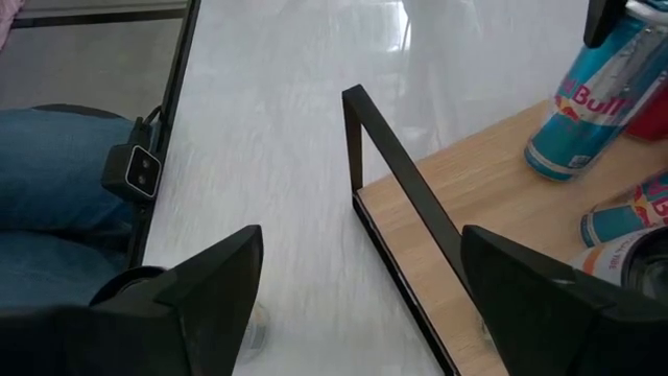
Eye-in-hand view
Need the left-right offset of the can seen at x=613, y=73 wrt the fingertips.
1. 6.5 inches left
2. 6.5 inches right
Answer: 2. 6.5 inches right
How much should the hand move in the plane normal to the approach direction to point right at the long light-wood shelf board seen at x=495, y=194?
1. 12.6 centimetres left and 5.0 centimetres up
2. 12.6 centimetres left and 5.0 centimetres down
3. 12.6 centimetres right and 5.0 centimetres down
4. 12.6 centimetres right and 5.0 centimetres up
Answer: 3. 12.6 centimetres right and 5.0 centimetres down
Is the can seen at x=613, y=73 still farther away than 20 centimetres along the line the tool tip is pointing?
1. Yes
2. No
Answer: 2. No
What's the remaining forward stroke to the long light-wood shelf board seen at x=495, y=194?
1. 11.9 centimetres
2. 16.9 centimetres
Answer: 2. 16.9 centimetres
